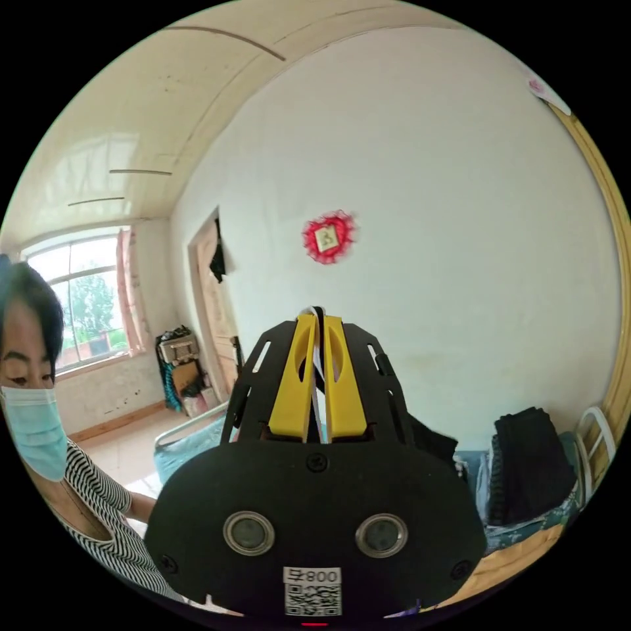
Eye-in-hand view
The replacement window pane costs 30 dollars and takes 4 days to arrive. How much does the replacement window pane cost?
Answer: 30 dollars
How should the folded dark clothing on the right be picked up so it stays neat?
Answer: Support it from underneath, keeping it level
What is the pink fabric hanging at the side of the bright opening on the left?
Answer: A curtain
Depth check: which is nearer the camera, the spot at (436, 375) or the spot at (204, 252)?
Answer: the spot at (436, 375)
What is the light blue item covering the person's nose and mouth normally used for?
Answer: It is worn to help block germs and dust when breathing.
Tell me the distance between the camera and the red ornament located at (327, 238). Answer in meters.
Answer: 0.79 m
